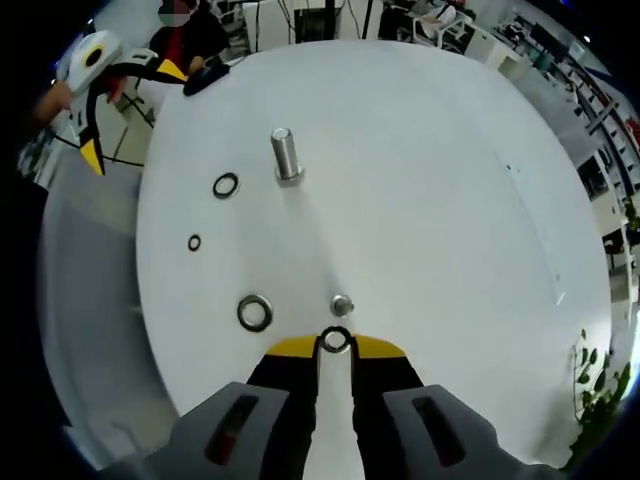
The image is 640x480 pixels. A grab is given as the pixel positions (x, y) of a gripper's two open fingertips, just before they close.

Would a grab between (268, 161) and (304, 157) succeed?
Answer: Yes

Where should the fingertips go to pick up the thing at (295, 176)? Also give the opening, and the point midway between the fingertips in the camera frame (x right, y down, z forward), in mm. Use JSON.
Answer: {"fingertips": [[266, 158], [306, 159]], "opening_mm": 40, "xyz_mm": [-39, -82, 188]}

